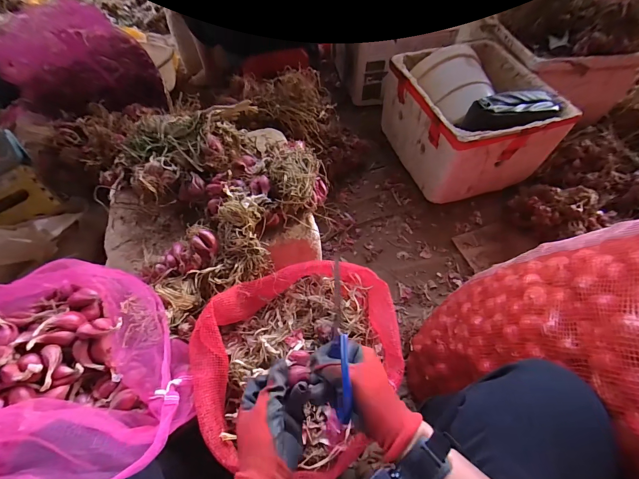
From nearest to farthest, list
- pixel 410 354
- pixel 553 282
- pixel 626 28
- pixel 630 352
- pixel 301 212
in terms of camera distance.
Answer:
pixel 630 352
pixel 553 282
pixel 301 212
pixel 410 354
pixel 626 28

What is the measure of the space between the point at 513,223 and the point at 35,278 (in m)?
1.275

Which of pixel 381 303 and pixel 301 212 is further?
pixel 301 212

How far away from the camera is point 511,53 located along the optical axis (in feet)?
3.755

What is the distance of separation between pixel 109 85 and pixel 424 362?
1.306m

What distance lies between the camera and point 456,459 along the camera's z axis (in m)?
0.312

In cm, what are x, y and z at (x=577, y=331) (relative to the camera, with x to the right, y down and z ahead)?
(32.0, 11.5, 39.1)

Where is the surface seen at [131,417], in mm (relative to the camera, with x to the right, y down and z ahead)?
(-264, 250, 443)

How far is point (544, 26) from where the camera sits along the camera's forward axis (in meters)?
1.086

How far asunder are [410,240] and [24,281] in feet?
3.222

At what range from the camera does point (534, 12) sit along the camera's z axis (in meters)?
1.077

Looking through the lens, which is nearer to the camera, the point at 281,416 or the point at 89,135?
the point at 281,416

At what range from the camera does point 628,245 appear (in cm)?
37.8

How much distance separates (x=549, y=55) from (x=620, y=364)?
112.5 cm

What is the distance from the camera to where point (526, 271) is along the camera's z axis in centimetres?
53.4

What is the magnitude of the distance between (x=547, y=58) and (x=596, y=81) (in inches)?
10.53

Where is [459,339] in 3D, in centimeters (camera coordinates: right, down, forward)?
(29.3, 21.0, 66.1)

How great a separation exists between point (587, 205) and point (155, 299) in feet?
4.391

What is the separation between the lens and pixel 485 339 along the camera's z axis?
0.580m

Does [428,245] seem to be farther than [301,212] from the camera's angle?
Yes

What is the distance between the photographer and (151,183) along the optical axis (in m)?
0.638

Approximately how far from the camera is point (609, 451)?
331 millimetres

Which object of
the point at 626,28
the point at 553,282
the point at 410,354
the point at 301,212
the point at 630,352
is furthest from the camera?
the point at 626,28
